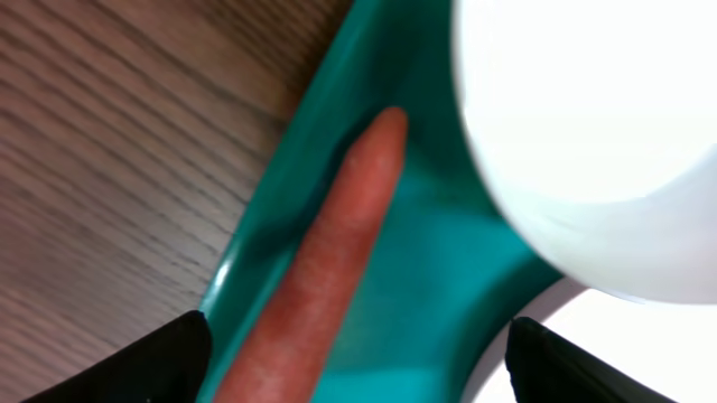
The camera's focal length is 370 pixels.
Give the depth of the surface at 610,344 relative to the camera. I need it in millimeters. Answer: About 133 millimeters
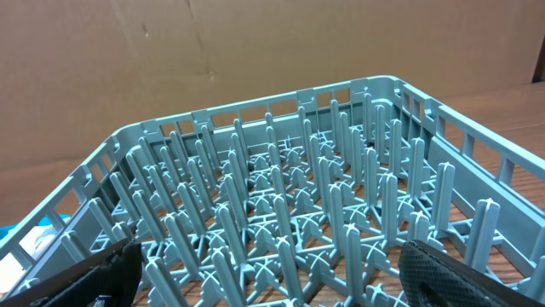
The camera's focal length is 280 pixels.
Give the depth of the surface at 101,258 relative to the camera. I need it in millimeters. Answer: About 75 millimeters
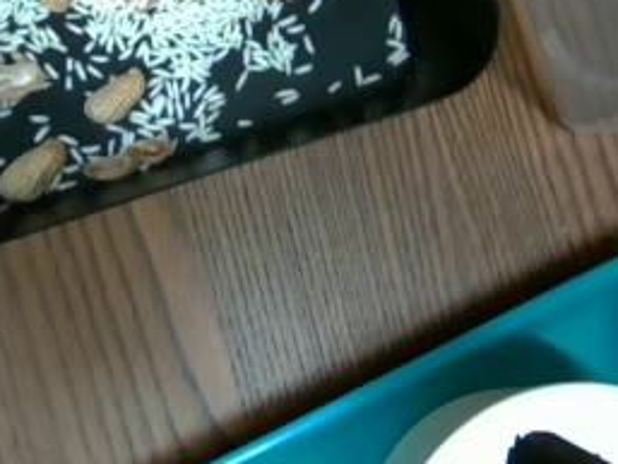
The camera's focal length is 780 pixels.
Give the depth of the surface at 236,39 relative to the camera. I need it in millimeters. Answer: About 260 millimeters
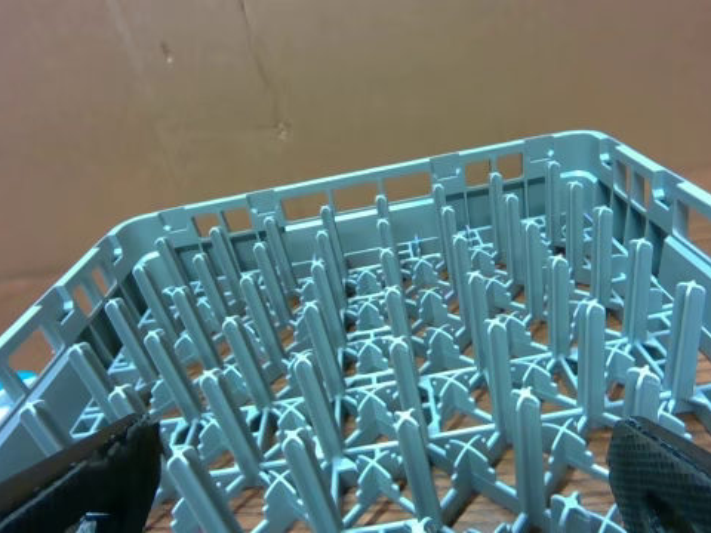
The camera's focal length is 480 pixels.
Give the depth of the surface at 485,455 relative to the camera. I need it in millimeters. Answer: About 268 millimeters
